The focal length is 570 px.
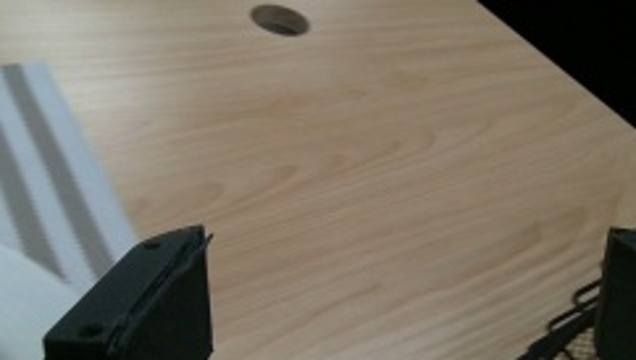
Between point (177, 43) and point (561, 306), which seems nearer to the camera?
point (561, 306)

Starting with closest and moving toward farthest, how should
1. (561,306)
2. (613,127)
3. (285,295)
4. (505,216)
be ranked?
1. (285,295)
2. (561,306)
3. (505,216)
4. (613,127)

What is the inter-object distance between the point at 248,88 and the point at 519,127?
21.4cm

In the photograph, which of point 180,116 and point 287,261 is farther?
point 180,116

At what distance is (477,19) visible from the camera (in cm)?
58.5

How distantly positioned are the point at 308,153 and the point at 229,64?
0.102 m

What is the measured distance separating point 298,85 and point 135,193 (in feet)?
0.519

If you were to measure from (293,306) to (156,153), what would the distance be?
0.126 m

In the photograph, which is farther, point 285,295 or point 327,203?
point 327,203

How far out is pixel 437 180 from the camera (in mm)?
377

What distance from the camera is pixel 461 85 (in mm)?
479

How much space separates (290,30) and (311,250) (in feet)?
0.775

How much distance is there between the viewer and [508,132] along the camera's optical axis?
1.446 feet

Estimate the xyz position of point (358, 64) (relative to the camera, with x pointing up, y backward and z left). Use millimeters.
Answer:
(91, -463, -33)

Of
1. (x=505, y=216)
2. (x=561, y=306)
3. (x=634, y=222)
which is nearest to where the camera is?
(x=561, y=306)

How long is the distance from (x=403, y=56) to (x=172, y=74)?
19.7 cm

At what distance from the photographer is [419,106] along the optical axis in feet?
1.439

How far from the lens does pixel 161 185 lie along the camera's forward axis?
31.9 centimetres

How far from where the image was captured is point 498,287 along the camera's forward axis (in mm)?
317

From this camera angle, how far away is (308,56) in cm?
45.4

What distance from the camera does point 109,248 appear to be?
10.99 inches

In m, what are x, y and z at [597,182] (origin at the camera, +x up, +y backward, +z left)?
(-0.002, -0.419, -0.212)

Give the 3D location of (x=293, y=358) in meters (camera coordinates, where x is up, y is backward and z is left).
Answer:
(-0.082, -0.256, 0.011)
